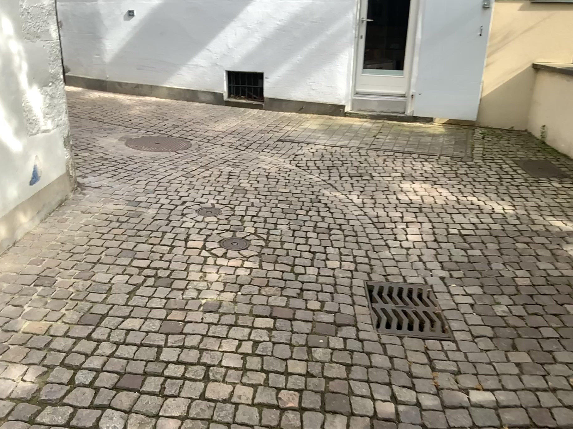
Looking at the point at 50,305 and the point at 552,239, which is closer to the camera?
the point at 50,305

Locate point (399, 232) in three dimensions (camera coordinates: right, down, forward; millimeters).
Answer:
(823, 134, 3684)

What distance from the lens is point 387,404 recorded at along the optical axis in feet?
6.65

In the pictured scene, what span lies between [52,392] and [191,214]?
1975 millimetres

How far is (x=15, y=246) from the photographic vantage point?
3.07 meters

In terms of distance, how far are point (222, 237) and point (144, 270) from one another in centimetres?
66

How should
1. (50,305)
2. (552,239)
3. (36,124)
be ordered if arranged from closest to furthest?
(50,305) < (36,124) < (552,239)

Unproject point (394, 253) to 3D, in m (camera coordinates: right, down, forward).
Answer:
(0.72, 0.26, 3.37)

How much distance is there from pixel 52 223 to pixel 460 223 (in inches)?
117

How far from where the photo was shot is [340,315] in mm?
2633

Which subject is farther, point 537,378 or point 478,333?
point 478,333

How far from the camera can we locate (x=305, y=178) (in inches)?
187

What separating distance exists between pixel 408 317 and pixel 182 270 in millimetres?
1313

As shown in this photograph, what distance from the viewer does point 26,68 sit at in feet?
10.3

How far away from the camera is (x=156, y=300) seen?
2.63 metres

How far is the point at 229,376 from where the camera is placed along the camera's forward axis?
212cm

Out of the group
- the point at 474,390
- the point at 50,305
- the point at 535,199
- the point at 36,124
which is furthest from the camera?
the point at 535,199

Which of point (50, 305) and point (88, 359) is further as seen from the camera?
point (50, 305)

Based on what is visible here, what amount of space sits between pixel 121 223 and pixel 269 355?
1780 mm

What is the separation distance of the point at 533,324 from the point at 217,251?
185 cm

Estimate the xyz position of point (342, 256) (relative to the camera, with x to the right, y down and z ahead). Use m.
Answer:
(0.37, 0.27, 3.29)

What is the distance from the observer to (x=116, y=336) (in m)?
2.32

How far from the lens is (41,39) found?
129 inches
